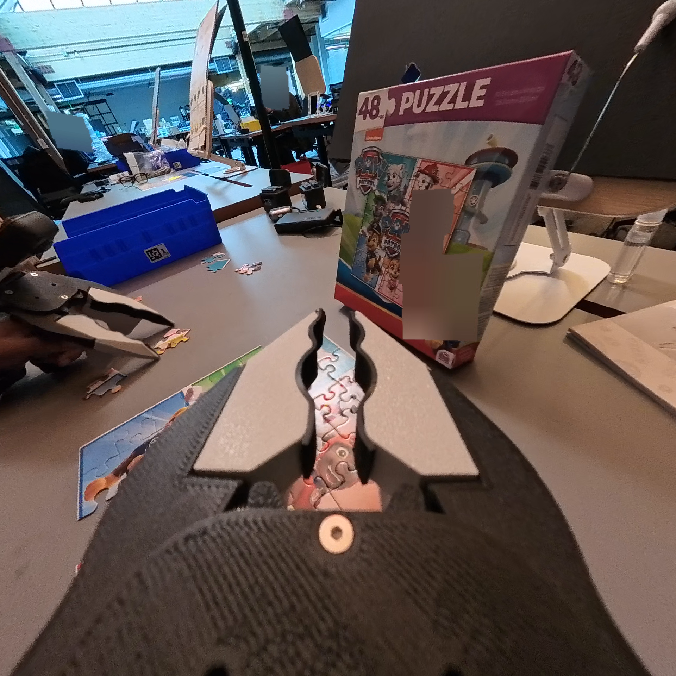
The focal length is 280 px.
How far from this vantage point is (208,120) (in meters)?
1.02

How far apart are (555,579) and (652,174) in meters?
0.24

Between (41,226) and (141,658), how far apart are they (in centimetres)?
38.7

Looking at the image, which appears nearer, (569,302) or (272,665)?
(272,665)

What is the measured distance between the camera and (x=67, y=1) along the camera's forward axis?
4.41 meters

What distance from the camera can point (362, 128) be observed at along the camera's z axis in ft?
0.91

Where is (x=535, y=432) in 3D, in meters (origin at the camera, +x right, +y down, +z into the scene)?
(0.148, 0.071, 0.212)

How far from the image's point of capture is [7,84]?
373.6 cm

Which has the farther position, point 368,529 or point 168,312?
point 168,312

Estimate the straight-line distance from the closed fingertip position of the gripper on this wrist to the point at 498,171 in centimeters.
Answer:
15.0

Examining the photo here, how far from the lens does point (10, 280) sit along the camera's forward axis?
11.98 inches

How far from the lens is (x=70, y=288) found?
0.34 meters

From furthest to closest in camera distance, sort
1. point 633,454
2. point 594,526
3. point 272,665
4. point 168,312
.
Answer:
point 168,312, point 633,454, point 594,526, point 272,665

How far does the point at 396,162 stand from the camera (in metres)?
0.25

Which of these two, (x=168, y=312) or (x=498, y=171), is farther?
(x=168, y=312)

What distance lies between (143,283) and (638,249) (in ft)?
2.43

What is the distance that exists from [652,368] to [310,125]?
3.20 meters

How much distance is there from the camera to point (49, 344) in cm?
32.4

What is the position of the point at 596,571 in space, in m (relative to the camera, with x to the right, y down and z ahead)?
(0.138, 0.125, 0.152)

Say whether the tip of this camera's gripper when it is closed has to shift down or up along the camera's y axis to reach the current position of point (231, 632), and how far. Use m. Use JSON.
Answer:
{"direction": "down", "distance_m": 0.055}

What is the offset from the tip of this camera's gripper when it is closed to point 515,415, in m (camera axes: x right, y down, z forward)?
(0.141, 0.076, 0.072)

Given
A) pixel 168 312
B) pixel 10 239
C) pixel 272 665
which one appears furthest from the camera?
pixel 168 312

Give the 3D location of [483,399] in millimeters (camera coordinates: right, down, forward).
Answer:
(124, 52, 241)

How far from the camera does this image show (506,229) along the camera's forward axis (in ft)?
0.66

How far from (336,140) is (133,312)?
1.215 feet

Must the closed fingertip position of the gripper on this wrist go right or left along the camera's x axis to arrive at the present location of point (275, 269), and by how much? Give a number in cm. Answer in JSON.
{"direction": "left", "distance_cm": 10.9}

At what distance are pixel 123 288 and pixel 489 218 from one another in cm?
62.7
